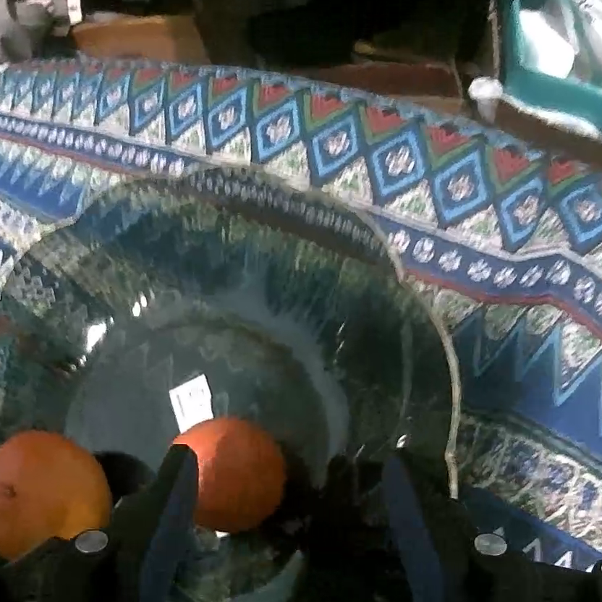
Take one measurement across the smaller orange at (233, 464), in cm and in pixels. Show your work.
True span ~ 4.5 cm
Edge pixels: (220, 417), (251, 529)
Apparent span = sqrt((251 - 220)**2 + (529 - 417)**2) = 116 px
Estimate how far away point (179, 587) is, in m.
0.177
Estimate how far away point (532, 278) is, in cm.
16.9
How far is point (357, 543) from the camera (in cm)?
16.3
